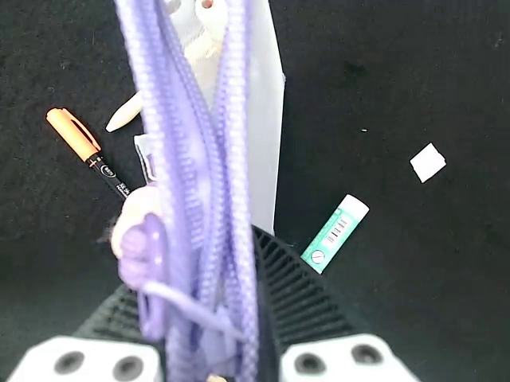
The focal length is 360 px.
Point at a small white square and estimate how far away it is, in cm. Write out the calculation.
Position in the image: (428, 161)
Endpoints: (416, 172), (439, 152)
Size in the image = sqrt((439 - 416)**2 + (172 - 152)**2) = 30 px
Real size ~ 2.4 cm
Depth = focal length * real size / size in the image = 360 * 2.4 / 30 = 28.8 cm
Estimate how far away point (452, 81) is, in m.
0.28
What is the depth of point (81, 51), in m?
0.26
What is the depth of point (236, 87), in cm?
10.3
